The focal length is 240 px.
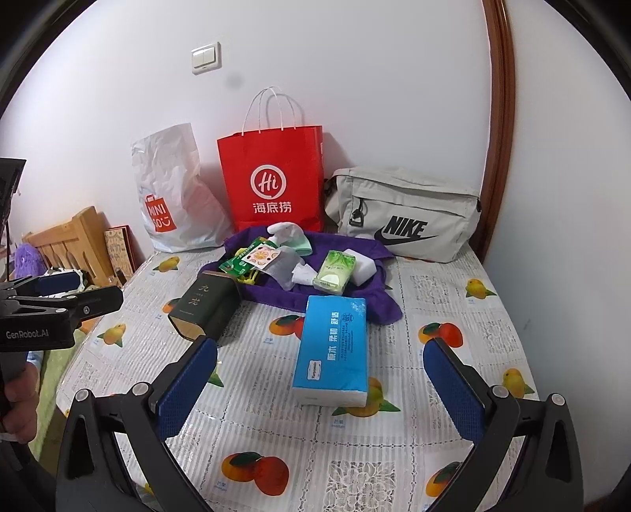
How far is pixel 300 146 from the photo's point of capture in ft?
1.551

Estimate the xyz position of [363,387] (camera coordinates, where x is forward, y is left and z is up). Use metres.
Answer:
(0.251, -0.048, -0.136)

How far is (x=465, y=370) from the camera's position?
0.252ft

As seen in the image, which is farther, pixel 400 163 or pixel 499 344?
pixel 400 163

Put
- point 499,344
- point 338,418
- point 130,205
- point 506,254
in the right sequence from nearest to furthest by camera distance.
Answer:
point 338,418
point 499,344
point 506,254
point 130,205

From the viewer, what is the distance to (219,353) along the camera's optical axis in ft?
1.141

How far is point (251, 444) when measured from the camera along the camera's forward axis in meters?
0.235

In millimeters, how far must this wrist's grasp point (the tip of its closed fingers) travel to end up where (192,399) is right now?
76

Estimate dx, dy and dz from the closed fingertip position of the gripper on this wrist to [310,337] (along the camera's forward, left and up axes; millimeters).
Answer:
(178, 15, -54)

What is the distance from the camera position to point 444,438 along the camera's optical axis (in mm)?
222

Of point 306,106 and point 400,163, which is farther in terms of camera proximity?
point 400,163

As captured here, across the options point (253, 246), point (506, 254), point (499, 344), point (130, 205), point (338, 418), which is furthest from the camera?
point (130, 205)

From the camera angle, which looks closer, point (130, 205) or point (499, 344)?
point (499, 344)

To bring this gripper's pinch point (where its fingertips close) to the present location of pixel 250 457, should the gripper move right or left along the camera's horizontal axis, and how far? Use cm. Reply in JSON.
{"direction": "left", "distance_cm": 8.6}

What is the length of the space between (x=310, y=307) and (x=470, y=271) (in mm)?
398

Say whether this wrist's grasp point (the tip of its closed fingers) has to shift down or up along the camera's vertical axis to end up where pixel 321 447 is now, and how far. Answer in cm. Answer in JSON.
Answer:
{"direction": "down", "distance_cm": 17.9}

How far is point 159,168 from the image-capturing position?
42.5cm

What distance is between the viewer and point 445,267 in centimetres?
51.1

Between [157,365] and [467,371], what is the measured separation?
425mm

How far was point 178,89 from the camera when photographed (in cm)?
46.3

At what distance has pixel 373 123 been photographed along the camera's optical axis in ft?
1.738

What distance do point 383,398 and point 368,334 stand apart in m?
0.114

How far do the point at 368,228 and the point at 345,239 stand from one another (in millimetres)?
59

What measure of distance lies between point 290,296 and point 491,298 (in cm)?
41.3

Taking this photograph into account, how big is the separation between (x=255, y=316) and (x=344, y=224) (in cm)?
28.5

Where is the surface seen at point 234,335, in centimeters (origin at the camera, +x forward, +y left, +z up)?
(37.9, 14.6, -11.4)

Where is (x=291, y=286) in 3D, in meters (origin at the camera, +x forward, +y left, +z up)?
(0.456, 0.056, -0.035)
